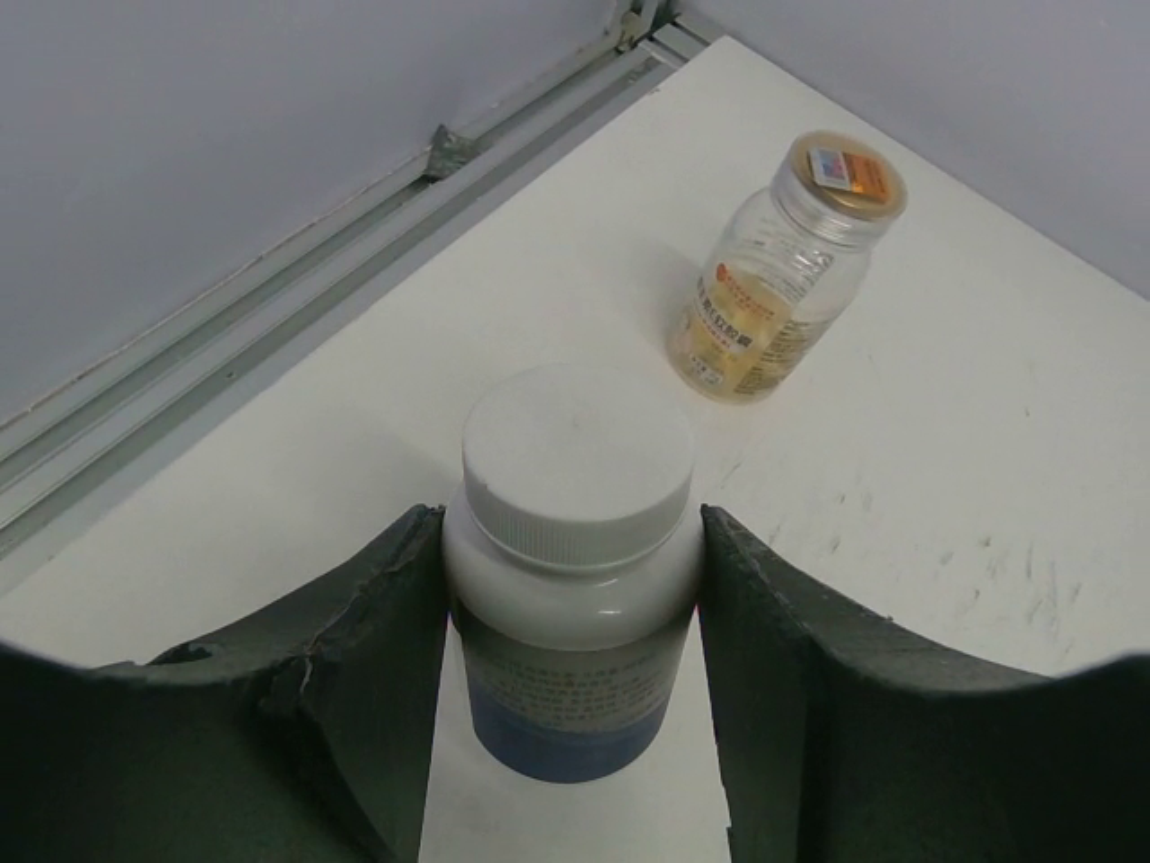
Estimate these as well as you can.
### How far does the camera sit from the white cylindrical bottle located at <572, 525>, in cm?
Somewhere near 10.3 centimetres.

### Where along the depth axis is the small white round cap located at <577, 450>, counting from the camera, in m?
Close to 0.111 metres.

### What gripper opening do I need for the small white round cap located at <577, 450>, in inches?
About 1.4 inches.

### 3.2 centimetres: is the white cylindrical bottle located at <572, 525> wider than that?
yes

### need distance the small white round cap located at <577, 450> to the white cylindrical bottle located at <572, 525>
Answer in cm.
approx 1.4 centimetres

